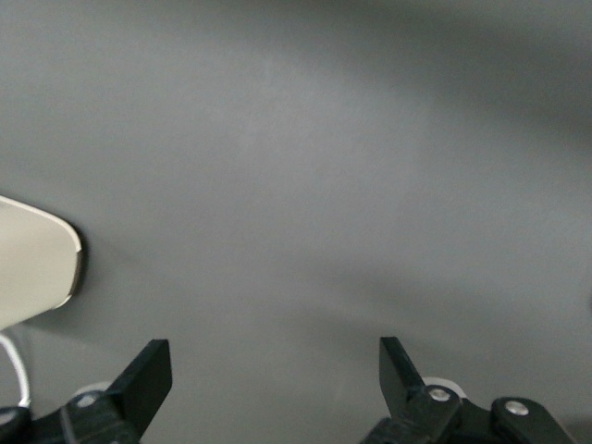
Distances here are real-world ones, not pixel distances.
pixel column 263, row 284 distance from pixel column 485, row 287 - 11.2 in
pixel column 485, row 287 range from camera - 17.7 in
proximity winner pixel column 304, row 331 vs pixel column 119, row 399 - pixel column 119, row 399
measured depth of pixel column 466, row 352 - 18.2 in
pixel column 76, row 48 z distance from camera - 18.7 in
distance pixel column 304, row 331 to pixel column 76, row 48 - 19.2 in
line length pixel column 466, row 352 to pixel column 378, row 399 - 5.2 in
